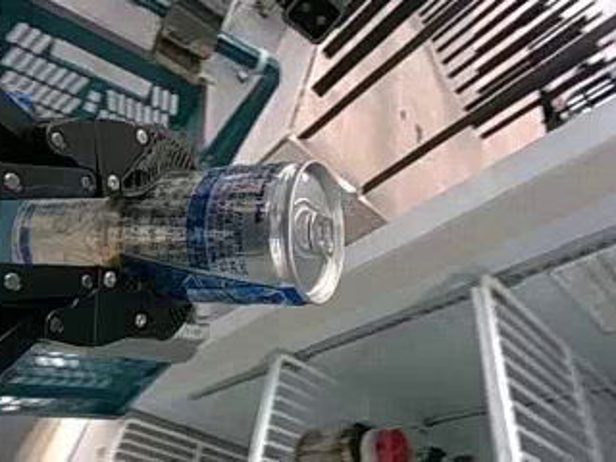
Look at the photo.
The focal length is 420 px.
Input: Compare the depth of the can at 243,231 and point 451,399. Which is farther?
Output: point 451,399
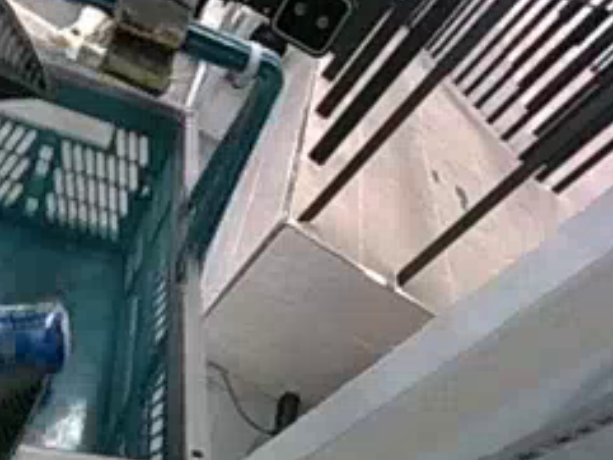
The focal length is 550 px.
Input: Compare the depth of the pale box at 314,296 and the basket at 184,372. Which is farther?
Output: pale box
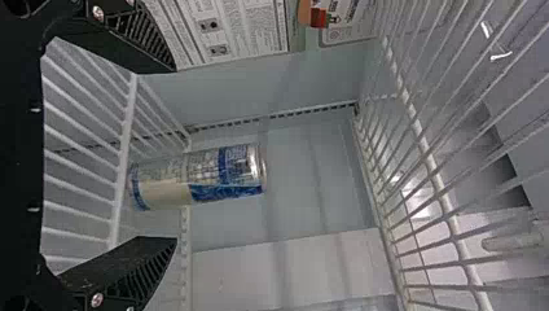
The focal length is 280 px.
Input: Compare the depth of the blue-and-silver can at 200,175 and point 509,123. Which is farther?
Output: point 509,123
